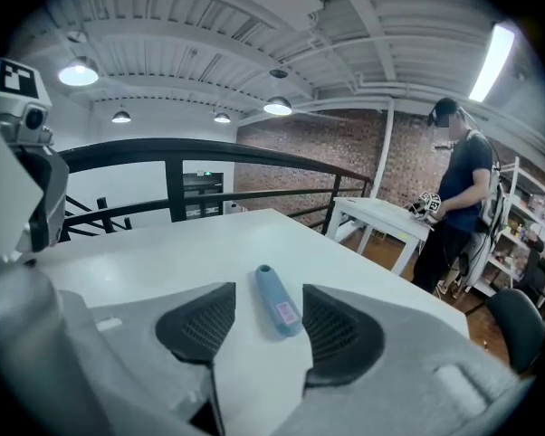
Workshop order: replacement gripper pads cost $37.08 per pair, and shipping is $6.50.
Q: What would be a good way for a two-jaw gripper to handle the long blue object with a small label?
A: Close the jaws gently on its two long sides near the middle, then lift it straight up.
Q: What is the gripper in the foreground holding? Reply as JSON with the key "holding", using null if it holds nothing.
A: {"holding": null}
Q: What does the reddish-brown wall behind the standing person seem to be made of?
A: Brick
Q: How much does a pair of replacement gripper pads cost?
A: $37.08
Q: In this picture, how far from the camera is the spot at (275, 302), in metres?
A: 0.13 metres.
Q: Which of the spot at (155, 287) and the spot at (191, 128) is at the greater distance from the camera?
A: The spot at (191, 128).
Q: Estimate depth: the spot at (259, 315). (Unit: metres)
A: 0.14 metres.
